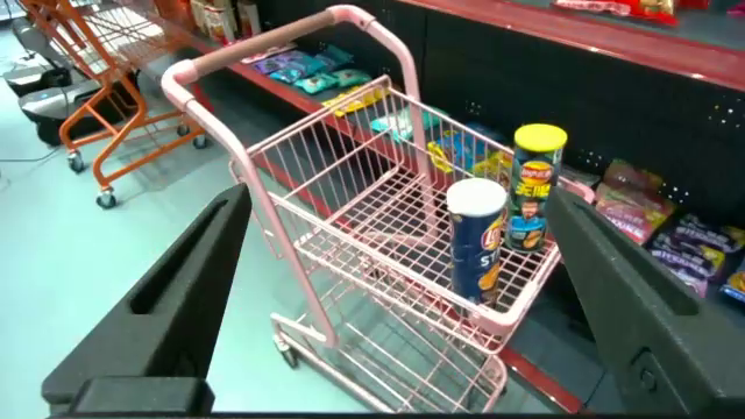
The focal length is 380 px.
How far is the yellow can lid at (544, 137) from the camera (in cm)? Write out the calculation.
True span ≈ 6.9 cm
Edges: (515, 137), (567, 137)
Apparent span = 567 - 515 = 52 px
Depth = focal length × true span / apparent span = 380 × 6.9 / 52 = 50.4 cm
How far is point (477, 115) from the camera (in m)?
1.14
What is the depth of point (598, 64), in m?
0.83
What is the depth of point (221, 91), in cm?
242.5
